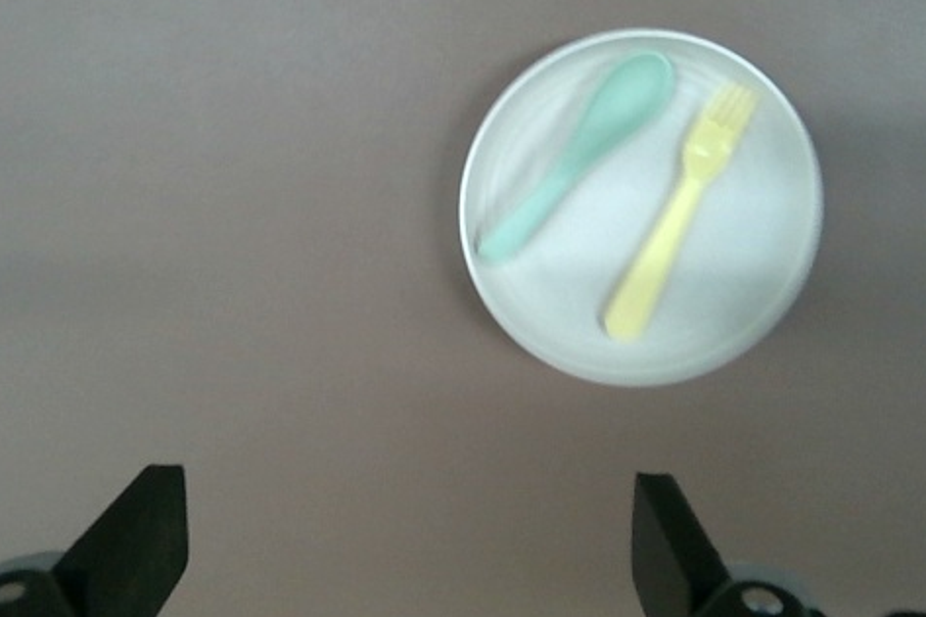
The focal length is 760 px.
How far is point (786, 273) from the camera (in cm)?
43.2
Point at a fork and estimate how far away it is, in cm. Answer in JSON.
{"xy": [711, 142], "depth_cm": 42.8}
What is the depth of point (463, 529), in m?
0.485
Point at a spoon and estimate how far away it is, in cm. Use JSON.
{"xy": [637, 91], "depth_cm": 41.9}
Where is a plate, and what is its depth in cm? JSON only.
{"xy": [746, 257], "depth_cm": 43.7}
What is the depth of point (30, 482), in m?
0.489
